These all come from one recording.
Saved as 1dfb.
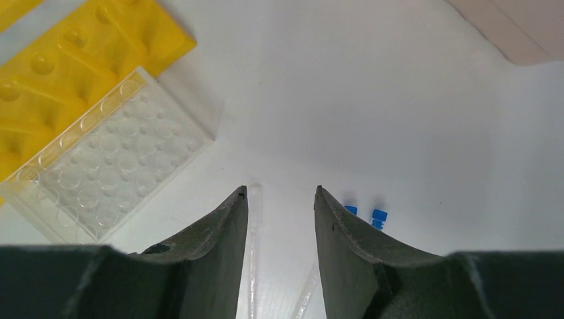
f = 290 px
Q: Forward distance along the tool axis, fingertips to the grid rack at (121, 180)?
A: about 57 millimeters
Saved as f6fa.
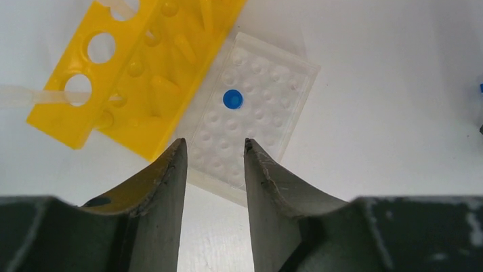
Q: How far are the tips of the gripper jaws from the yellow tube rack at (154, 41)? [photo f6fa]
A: about 154 millimeters
